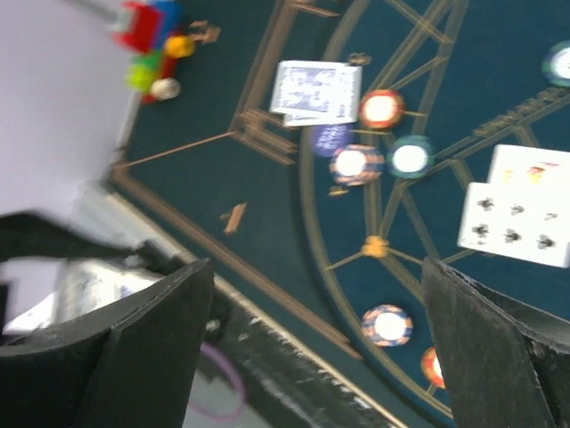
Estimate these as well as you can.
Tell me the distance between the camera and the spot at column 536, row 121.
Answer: 331 millimeters
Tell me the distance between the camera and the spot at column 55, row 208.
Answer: 710 millimeters
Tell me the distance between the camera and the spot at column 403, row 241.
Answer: 397 millimeters
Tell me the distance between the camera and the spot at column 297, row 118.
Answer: 472 millimeters
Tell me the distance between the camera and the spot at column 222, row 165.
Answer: 544 millimeters
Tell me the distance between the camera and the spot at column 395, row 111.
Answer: 393 millimeters
